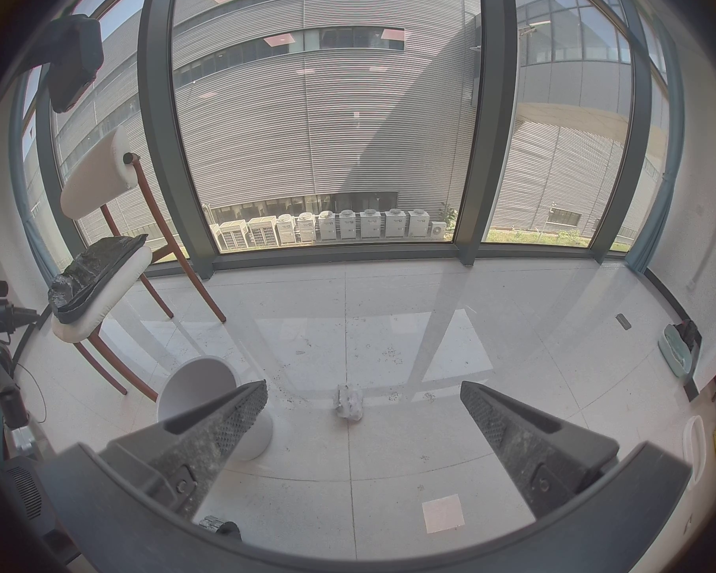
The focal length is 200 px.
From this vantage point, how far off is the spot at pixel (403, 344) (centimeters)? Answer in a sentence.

The spot at pixel (403, 344) appears at a camera distance of 70.1 centimetres.

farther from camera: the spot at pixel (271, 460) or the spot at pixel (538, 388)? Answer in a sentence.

Comparing how far the spot at pixel (271, 460) and the spot at pixel (538, 388) are from the camera, the farther is the spot at pixel (538, 388).

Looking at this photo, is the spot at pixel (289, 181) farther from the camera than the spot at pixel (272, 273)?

Nope.

